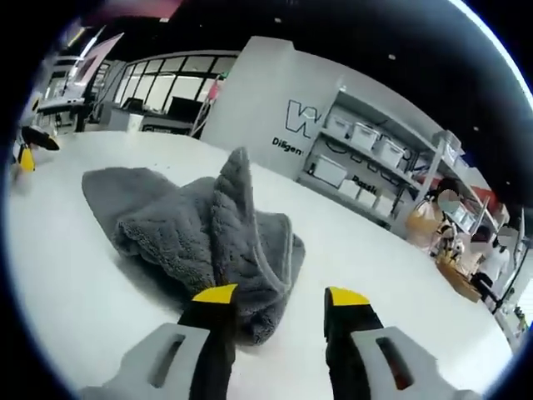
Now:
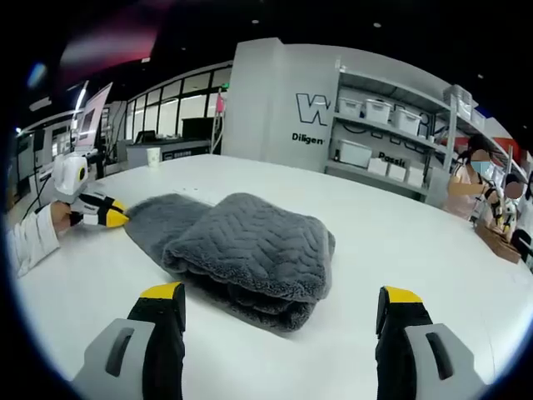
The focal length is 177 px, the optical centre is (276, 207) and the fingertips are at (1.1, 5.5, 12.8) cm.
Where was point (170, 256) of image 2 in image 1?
[122, 233]
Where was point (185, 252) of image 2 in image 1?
[139, 234]
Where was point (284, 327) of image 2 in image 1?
[246, 341]
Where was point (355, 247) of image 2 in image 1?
[322, 261]
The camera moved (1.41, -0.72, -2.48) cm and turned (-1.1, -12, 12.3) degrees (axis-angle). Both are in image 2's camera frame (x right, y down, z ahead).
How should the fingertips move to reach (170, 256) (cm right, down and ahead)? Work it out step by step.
In image 1: (122, 233)
Lens distortion: too large to triangulate
Depth ≈ 15.6 cm
Right of the camera ≈ -11.1 cm
Down from the camera ≈ 5.1 cm
From the fingertips = (right, down, depth) - fingertips = (-11.1, 5.1, 15.6) - (1.1, 5.5, 12.8) = (-12.2, -0.4, 2.8) cm
Between the fingers? no
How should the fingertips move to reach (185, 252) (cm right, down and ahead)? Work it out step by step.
In image 1: (139, 234)
Lens distortion: too large to triangulate
Depth ≈ 15.0 cm
Right of the camera ≈ -8.8 cm
Down from the camera ≈ 4.3 cm
From the fingertips = (right, down, depth) - fingertips = (-8.8, 4.3, 15.0) - (1.1, 5.5, 12.8) = (-9.9, -1.2, 2.2) cm
Between the fingers? no
